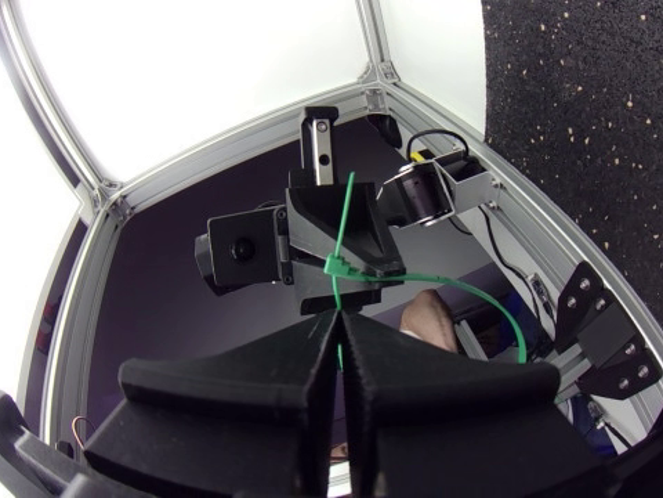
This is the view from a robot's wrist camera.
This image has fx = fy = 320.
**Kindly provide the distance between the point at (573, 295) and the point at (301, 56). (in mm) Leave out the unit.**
667

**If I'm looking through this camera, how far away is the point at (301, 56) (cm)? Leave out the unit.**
59.4

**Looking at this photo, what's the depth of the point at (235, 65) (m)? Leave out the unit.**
0.570

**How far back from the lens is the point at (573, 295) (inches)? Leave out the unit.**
10.6

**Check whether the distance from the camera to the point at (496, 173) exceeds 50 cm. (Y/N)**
N

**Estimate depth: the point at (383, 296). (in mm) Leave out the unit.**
1432

